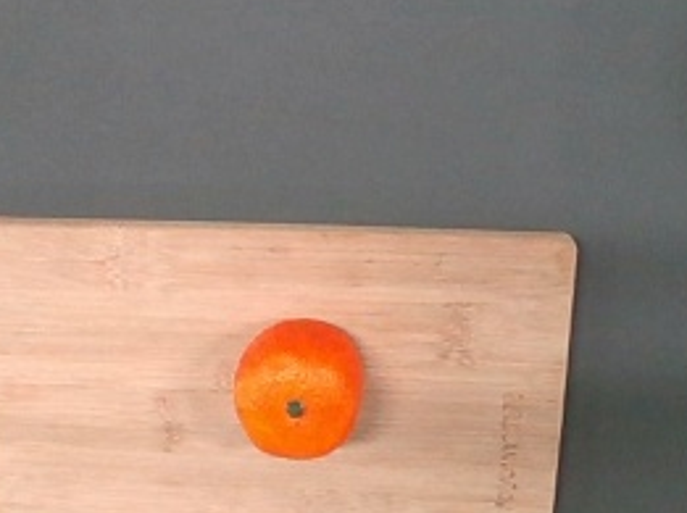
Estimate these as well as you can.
Let me check the distance from the wooden cutting board located at (125,493) to the orange located at (301,366). In m, please. Straight line: 0.15 m.
Say the depth of the wooden cutting board. In m, please. Around 0.58 m.
The orange: how wide (m)? roughly 0.06 m
